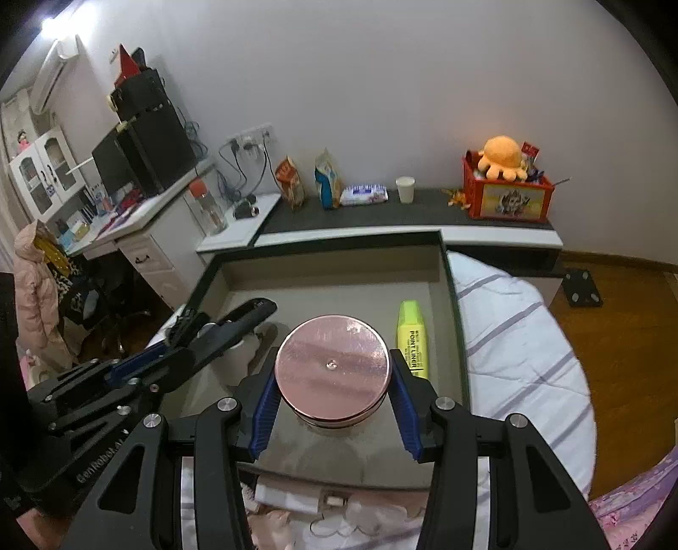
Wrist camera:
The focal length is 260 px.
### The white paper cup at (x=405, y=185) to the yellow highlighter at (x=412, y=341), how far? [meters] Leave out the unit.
0.842

